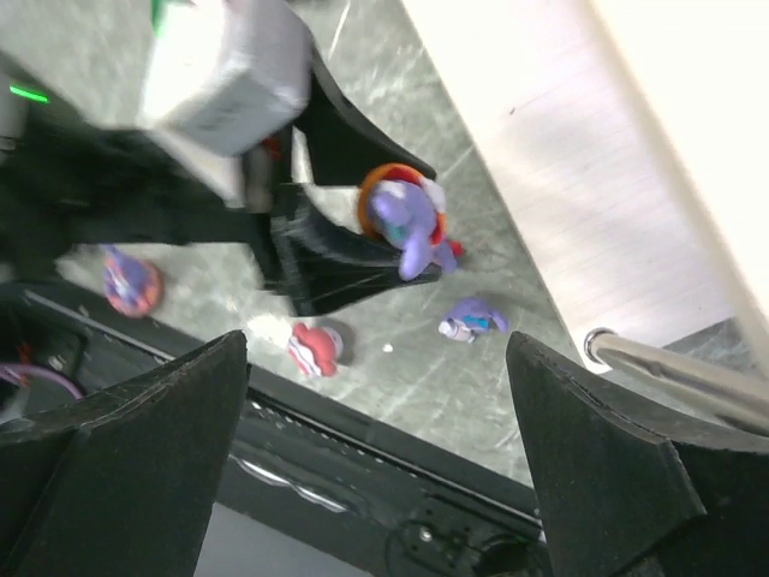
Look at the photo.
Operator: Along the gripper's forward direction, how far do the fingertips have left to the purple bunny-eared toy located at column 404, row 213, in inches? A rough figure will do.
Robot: 3in
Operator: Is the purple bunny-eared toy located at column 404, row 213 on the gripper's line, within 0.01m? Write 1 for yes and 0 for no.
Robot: 0
